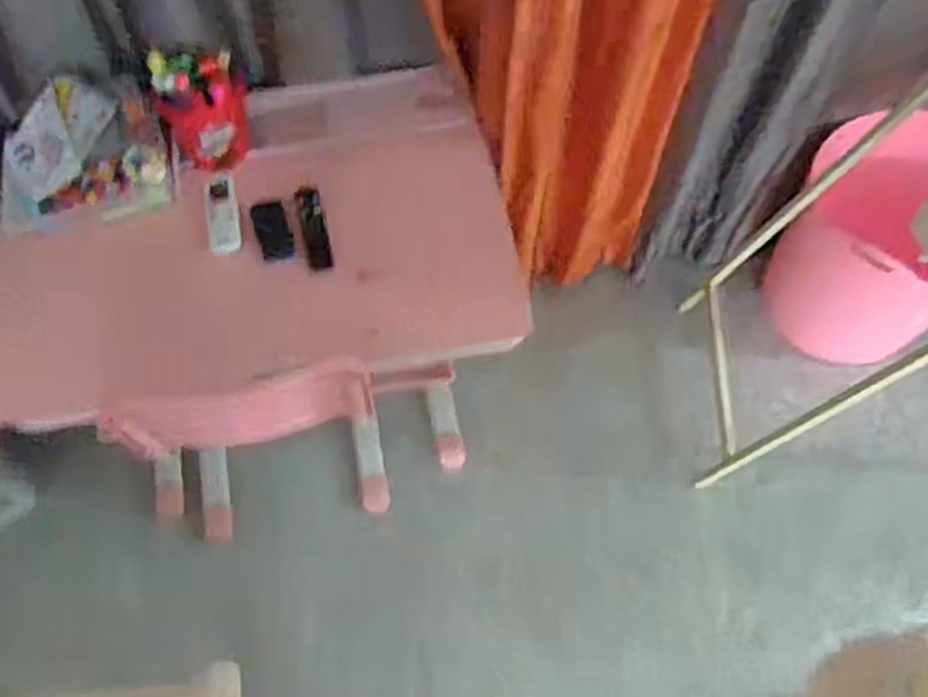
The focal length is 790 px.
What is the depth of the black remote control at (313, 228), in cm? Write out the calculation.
Edges: (305, 186), (323, 271)
True size parallel to the image plane ~ 13.4 cm
Size in pixels = sqrt((323 - 305)**2 + (271 - 186)**2) = 87 px
Distance from the camera = focal length * true size / size in pixels = 790 * 13.4 / 87 = 121.7 cm
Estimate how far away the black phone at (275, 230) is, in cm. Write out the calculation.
Edges: (263, 200), (283, 260)
True size parallel to the image plane ~ 9.7 cm
Size in pixels = sqrt((283 - 263)**2 + (260 - 200)**2) = 63 px
Distance from the camera = focal length * true size / size in pixels = 790 * 9.7 / 63 = 121.6 cm
